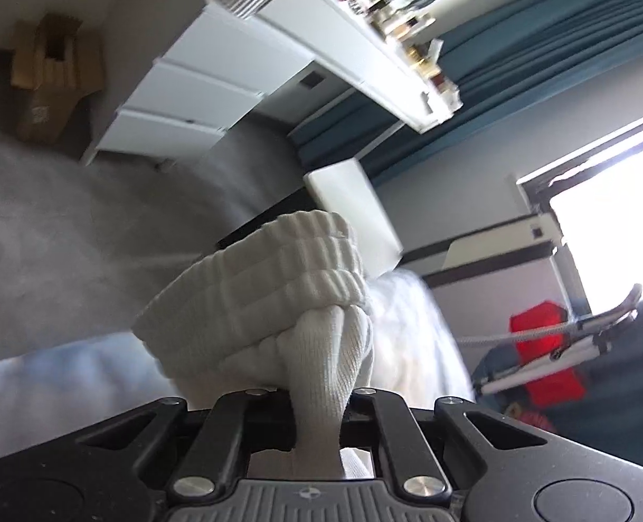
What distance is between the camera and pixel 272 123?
1990mm

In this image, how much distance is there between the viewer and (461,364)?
74.0 centimetres

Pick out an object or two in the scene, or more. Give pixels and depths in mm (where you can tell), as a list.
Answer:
- white ribbed sock (275,290)
- cardboard box (54,74): 782 mm

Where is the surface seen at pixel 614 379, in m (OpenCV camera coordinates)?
(1.330, 0.516, 1.346)

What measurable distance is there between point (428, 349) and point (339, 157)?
5.046 feet

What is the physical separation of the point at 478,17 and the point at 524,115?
1.892ft

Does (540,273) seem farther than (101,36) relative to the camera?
Yes

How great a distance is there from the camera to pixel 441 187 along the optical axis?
6.433 ft

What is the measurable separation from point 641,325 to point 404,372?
150.3cm

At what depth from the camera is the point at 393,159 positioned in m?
1.946

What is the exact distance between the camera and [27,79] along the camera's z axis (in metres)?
0.716

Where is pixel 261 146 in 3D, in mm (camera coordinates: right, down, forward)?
(-291, -556, 1837)

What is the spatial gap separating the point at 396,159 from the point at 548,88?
34.99 inches

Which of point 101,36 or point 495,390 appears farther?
point 495,390

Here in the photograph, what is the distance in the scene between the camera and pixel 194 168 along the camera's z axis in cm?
141.5

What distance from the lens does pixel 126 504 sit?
4.9 centimetres

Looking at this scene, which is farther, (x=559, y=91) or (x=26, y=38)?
(x=559, y=91)

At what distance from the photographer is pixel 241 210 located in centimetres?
153.5
